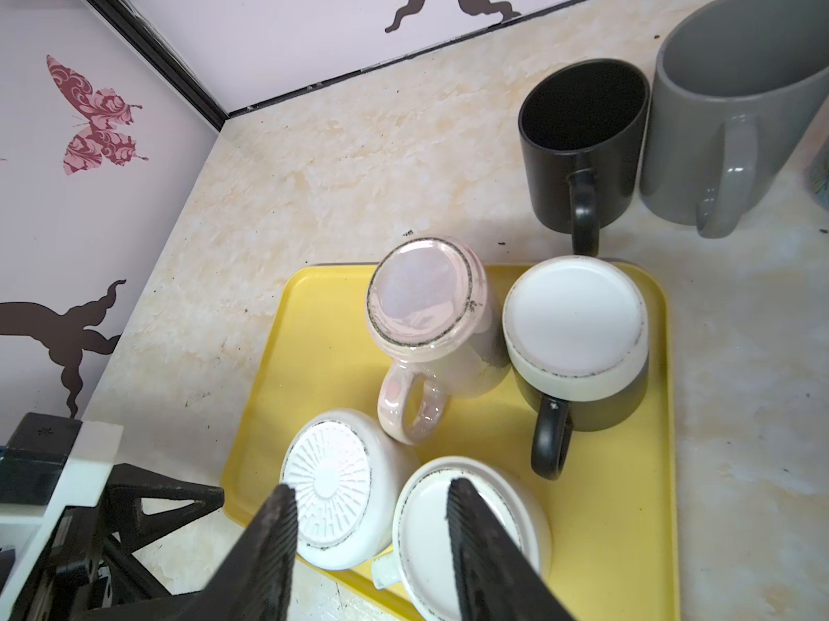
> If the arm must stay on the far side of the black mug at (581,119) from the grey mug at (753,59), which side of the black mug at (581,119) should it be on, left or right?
Left.
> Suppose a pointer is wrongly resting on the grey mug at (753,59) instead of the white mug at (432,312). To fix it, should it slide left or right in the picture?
Left.
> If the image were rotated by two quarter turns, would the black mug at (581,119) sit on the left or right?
Left.
